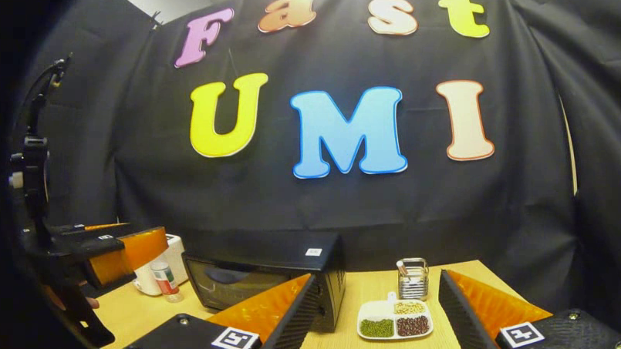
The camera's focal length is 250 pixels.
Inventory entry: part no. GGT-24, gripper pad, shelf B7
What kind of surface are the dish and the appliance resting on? a light wooden tabletop
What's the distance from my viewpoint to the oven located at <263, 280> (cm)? 42 cm.
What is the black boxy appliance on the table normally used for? heating food
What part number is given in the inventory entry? GGT-24
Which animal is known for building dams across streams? the beaver
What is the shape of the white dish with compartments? square with rounded corners
